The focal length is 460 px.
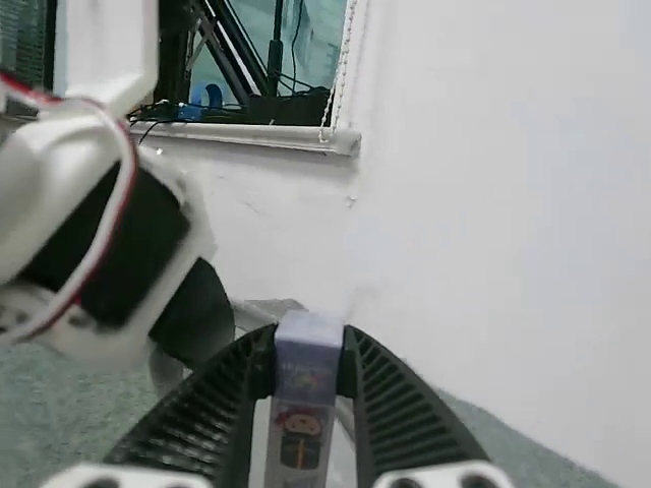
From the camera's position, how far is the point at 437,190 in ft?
1.70

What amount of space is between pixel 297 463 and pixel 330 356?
3.6cm

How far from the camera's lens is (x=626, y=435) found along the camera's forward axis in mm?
380

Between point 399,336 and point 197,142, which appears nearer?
point 399,336

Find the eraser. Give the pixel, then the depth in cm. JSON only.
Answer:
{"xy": [303, 391], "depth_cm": 12.3}

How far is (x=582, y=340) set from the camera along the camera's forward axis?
40.6 cm

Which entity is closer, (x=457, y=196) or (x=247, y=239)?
(x=457, y=196)

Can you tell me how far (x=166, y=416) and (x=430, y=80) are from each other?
508 millimetres

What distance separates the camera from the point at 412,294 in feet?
1.79

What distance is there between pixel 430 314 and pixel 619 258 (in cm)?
20.1

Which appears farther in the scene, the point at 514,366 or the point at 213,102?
the point at 213,102

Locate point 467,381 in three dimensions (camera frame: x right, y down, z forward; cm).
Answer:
(14.1, 14.6, 48.7)

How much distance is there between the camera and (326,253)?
0.66 meters

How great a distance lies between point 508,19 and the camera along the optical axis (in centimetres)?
45.1

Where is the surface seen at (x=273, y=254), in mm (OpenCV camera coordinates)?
(-101, 17, 755)

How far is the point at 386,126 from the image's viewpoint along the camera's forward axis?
0.57 meters

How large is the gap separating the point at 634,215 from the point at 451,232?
17.4cm

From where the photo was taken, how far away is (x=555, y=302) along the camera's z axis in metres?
0.42
